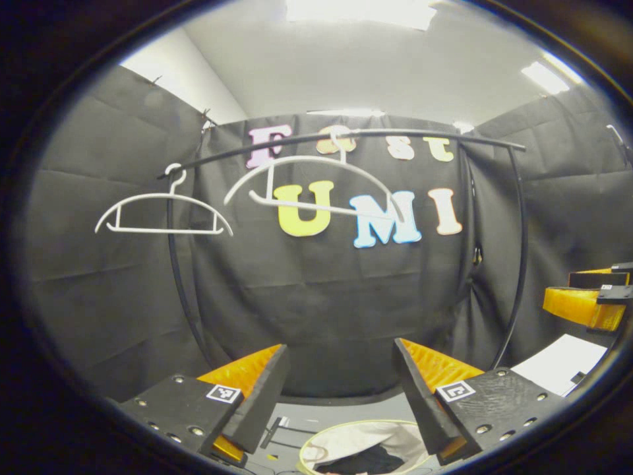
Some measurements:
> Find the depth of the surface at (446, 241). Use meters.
Approximately 0.978 m.
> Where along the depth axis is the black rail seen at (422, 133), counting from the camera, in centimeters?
36.2 cm, roughly.
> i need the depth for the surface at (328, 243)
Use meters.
Looks like 1.061 m.
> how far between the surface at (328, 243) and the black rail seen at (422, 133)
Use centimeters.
Close to 77.3 cm.
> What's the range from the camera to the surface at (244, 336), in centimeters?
Maybe 99.7 cm.
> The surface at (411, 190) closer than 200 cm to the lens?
Yes
